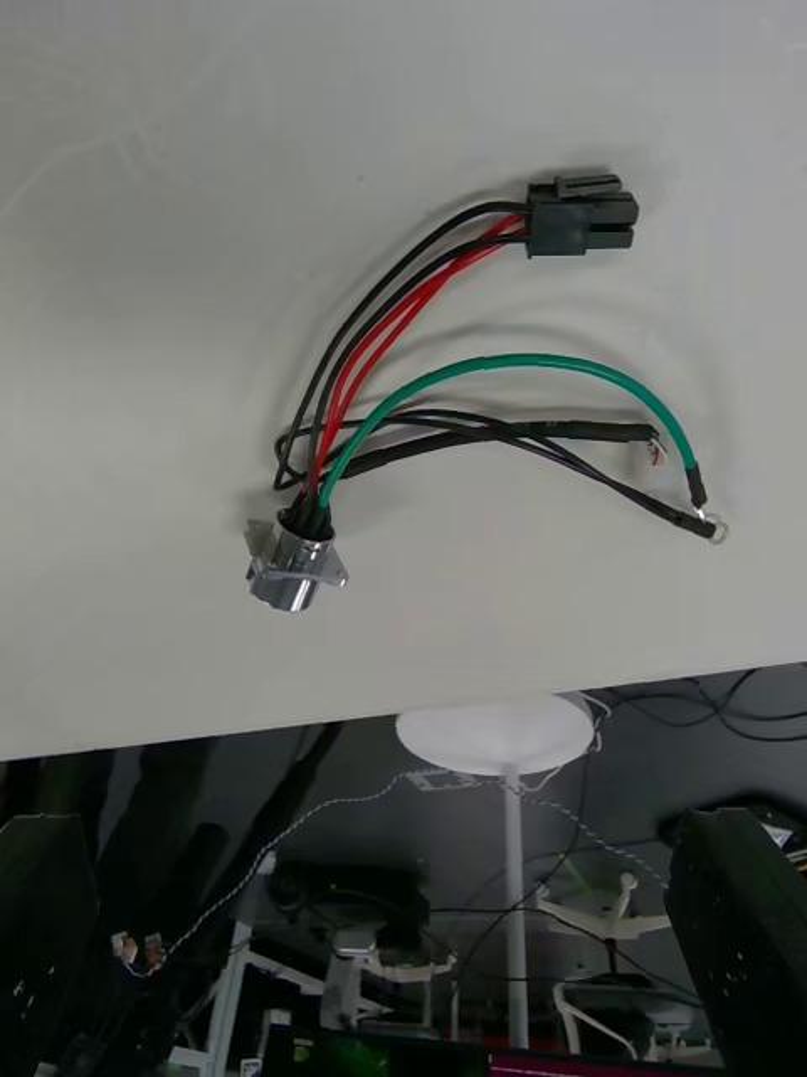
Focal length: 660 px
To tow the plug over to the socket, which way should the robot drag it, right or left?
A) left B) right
A) left
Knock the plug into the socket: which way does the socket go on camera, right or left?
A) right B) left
B) left
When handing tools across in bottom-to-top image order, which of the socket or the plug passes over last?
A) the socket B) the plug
B) the plug
